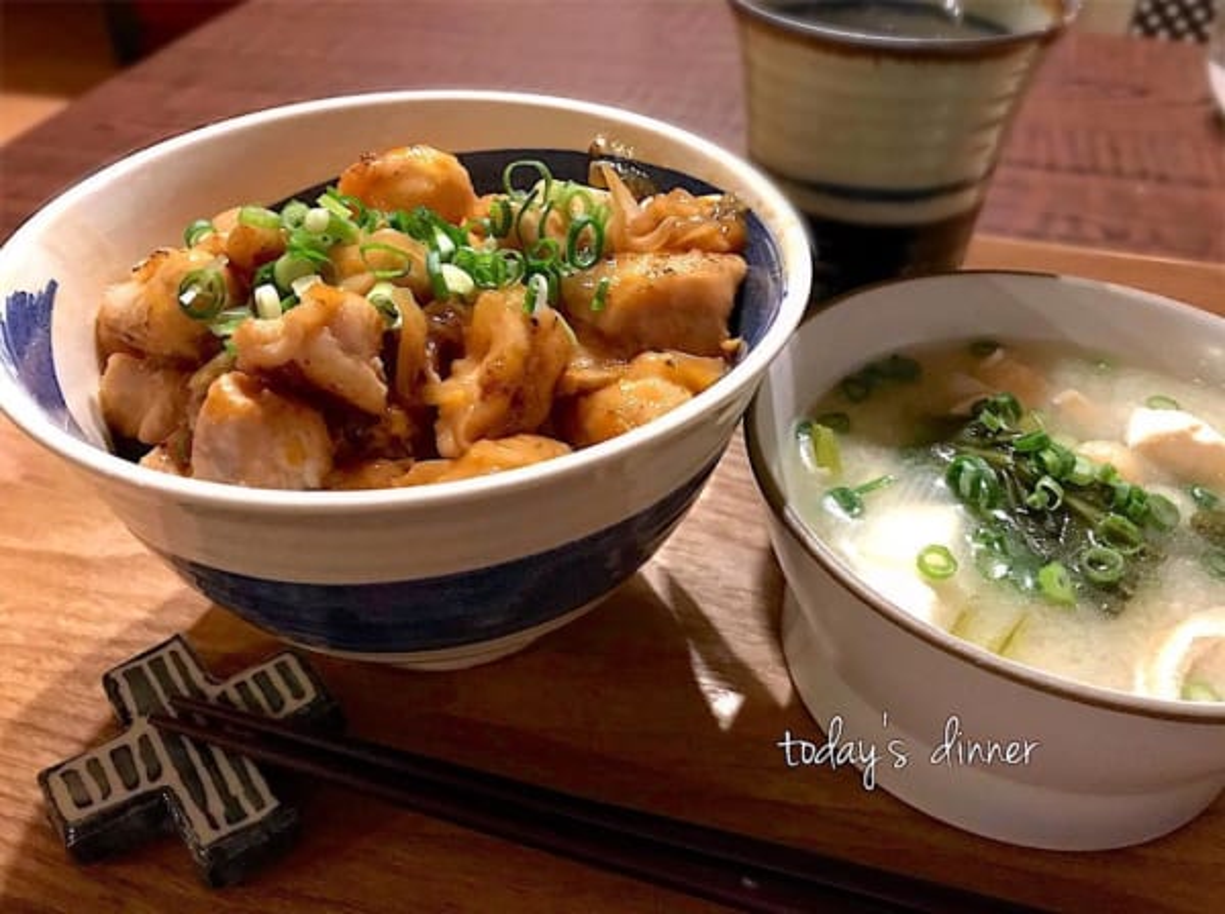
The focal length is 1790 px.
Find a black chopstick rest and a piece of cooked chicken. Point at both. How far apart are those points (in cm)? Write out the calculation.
Black chopstick rest: pixel (182, 768), depth: about 32.8 cm
Piece of cooked chicken: pixel (658, 300), depth: about 34.4 cm
Offset across the image: about 12.4 cm
Depth offset = 34.4 - 32.8 = 1.6 cm
Distance = sqrt(offset across the image^2 + depth offset^2) = sqrt(12.4^2 + 1.6^2) = 12.5 cm
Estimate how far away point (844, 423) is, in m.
0.40
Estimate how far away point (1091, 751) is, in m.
0.31
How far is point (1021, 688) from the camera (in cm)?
30.4
